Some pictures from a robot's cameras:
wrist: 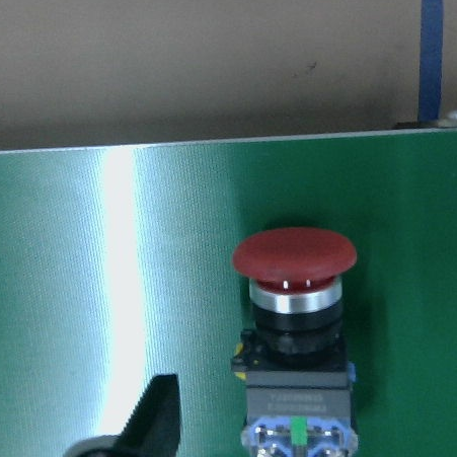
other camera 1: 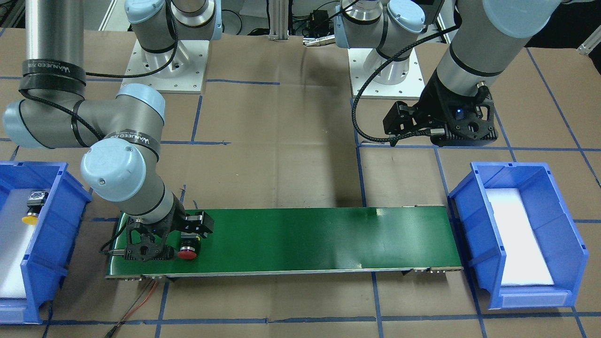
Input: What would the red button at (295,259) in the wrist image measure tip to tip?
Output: It measures roughly 39 mm.
